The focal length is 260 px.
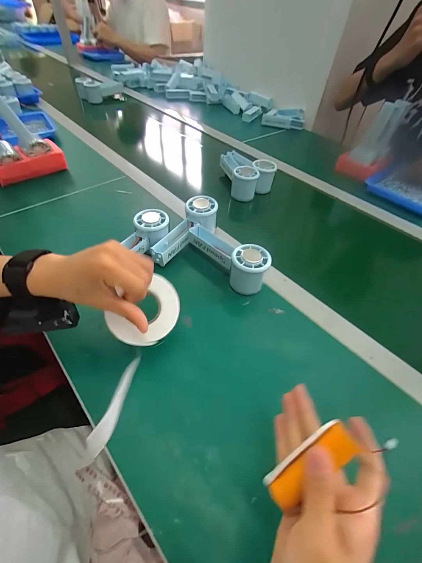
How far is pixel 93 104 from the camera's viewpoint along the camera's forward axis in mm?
986

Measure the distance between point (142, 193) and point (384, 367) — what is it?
545mm

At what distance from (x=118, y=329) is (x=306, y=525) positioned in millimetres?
233

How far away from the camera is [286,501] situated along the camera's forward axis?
0.593 ft

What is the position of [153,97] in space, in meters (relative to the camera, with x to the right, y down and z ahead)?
(-0.243, -0.774, 1.087)

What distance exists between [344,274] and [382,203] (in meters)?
0.417

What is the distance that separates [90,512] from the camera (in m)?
0.345

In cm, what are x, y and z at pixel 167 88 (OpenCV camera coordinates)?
(-17.6, -78.0, 104.0)

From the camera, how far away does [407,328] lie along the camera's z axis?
0.927 m

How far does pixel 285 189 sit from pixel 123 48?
1336mm

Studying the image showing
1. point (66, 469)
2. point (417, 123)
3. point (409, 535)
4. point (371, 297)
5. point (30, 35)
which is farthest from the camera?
point (30, 35)

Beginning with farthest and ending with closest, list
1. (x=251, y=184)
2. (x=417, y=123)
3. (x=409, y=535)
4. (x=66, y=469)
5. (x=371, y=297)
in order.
(x=371, y=297), (x=417, y=123), (x=251, y=184), (x=66, y=469), (x=409, y=535)

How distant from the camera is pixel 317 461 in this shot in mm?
172

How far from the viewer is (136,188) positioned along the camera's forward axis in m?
0.579

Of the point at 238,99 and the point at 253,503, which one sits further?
the point at 238,99

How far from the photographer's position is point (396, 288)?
92.1cm

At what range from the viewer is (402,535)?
0.762ft

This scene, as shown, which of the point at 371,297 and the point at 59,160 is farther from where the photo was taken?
the point at 371,297

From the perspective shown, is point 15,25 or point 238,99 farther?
point 15,25

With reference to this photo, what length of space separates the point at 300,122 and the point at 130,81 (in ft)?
2.514

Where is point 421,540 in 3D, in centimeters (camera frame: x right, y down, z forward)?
(18.8, 23.2, 23.1)

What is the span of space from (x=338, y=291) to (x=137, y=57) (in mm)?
1593

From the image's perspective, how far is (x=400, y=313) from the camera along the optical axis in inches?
36.75
